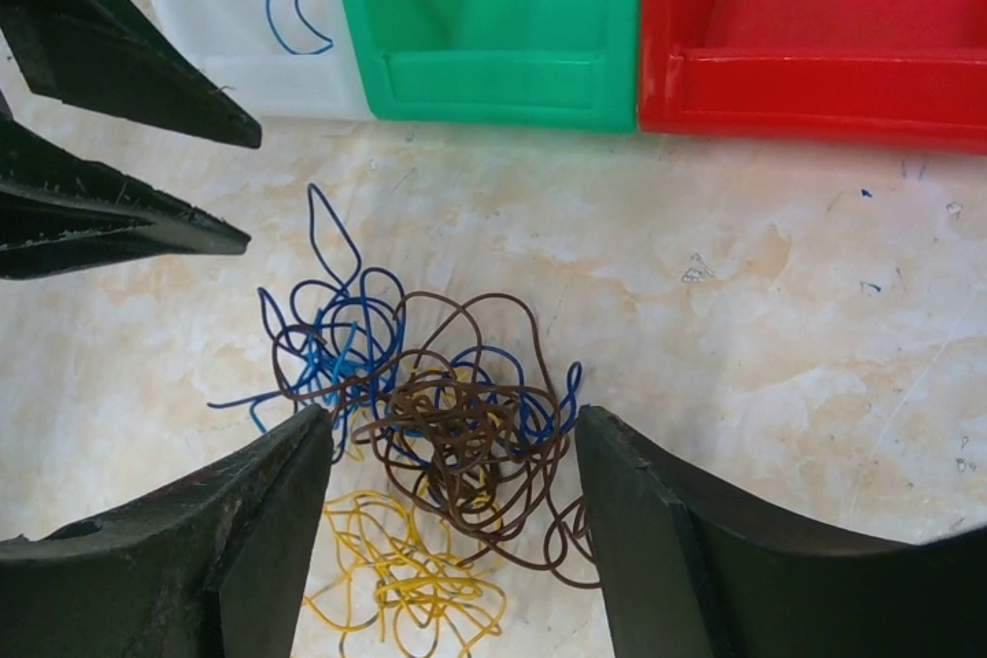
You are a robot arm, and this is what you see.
The move from the translucent teal plastic tub at (465, 61) to the red plastic bin at (917, 74) in camera left/right, up/down and forward/back is 5.2 in right, 1.3 in down and 2.5 in back.
the way the shallow white plastic bin at (280, 82) has to move sideways to be horizontally centred in the shot: right.
the depth move for the shallow white plastic bin at (280, 82) to reach the red plastic bin at (917, 74), relative to the camera, is closer
